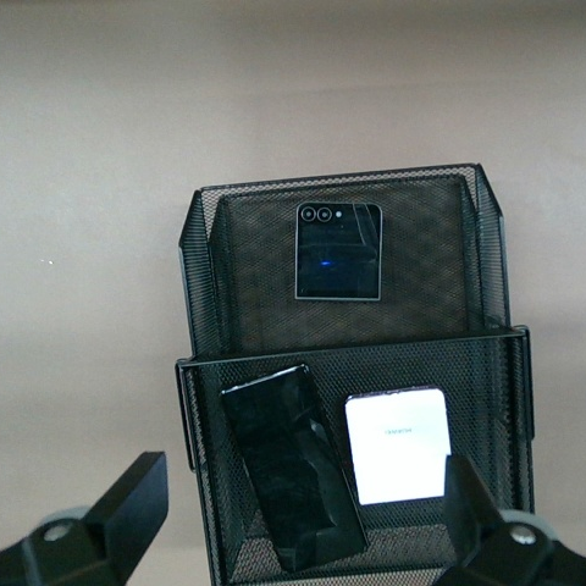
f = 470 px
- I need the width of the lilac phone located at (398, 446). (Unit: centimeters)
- 7.5 cm
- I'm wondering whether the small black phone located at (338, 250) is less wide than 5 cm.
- no
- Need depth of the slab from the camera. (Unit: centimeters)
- 35.8 cm
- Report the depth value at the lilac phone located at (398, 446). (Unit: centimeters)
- 35.2 cm
